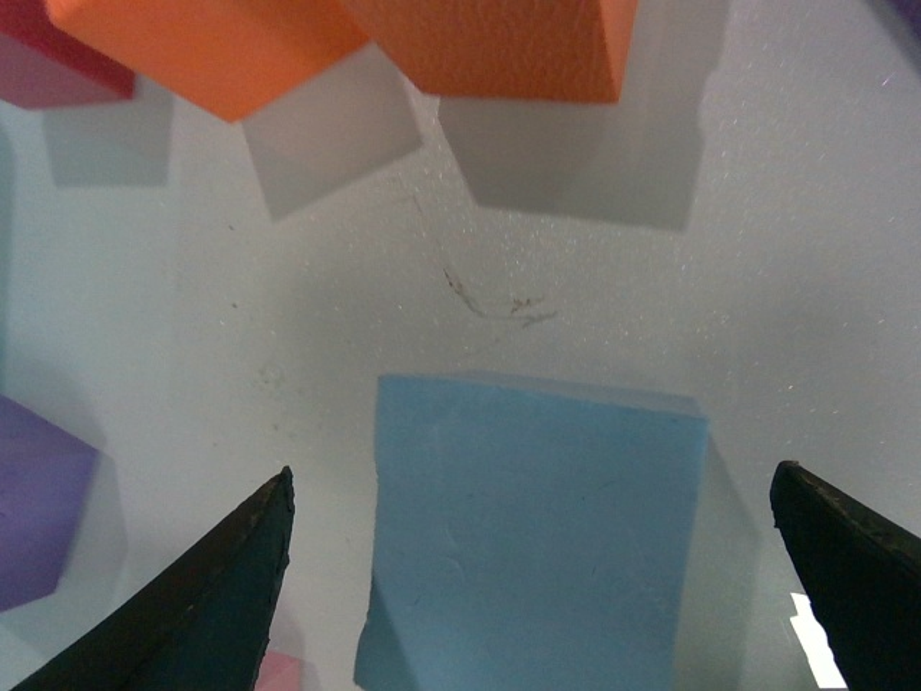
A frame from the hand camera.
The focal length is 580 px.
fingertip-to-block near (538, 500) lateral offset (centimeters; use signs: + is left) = -0.5
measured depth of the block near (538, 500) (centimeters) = 9.6
